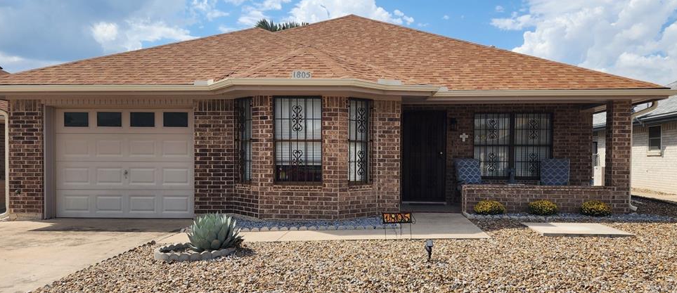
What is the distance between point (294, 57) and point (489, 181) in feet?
17.1

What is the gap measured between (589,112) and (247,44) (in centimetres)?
818

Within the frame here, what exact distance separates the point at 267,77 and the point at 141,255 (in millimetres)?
3301

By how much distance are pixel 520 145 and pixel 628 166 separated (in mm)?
2111

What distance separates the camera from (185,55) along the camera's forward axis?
994 cm

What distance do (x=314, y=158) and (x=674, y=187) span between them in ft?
42.1

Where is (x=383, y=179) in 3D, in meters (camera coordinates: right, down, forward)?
(0.85, 0.62, 8.07)

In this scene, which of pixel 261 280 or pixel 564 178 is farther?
pixel 564 178

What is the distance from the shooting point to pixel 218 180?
829cm

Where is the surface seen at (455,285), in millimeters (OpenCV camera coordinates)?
(1123, 1338, 4114)

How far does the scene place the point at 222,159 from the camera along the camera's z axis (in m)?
8.24

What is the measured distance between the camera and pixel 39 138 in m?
8.41

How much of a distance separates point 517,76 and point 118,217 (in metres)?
8.71

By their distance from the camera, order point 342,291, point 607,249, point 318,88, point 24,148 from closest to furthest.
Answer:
point 342,291 < point 607,249 < point 318,88 < point 24,148

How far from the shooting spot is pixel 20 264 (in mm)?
5348

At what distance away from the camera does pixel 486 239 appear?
20.3 feet

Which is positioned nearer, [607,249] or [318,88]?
[607,249]

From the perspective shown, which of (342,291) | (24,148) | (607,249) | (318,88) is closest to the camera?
(342,291)

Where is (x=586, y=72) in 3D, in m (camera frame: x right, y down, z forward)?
(5.43, -1.63, 9.31)

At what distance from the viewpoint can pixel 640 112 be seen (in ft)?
29.0

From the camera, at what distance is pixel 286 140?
7594 mm

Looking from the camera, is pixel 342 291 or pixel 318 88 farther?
pixel 318 88

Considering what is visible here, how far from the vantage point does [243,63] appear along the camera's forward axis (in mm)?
9174
